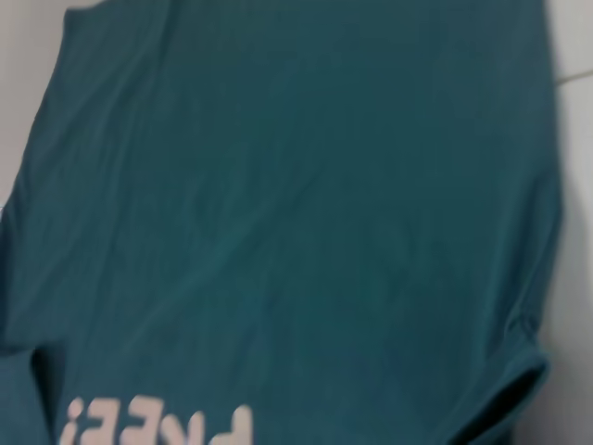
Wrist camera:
Comparing how far the spot at pixel [71, 32] and the spot at pixel [305, 362] are from the camera, the farther is the spot at pixel [71, 32].
Measured from the camera, the spot at pixel [129, 292] is 43.6 cm away.
Relative to the camera, the spot at pixel [303, 319] sits at a depth of 34.1 cm.
In camera coordinates, the spot at pixel [420, 400] has a depth of 28.3 cm.
The spot at pixel [305, 362] and the spot at pixel [535, 118] are 19.0 cm apart.
